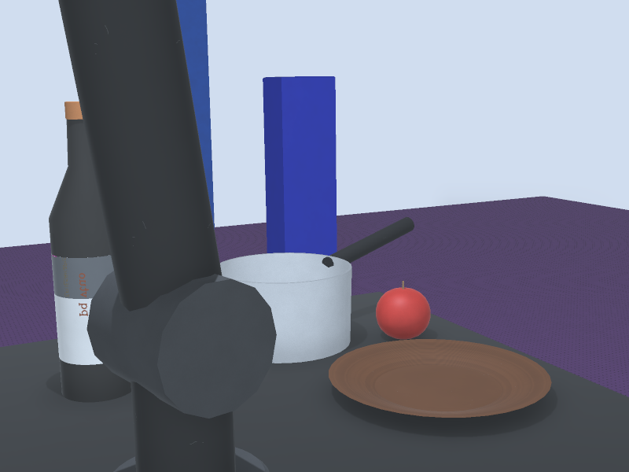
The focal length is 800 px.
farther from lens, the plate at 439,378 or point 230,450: plate at 439,378
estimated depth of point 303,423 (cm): 75.3
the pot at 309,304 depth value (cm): 91.0
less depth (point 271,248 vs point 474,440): point 474,440
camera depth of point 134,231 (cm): 50.3
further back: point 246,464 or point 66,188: point 66,188
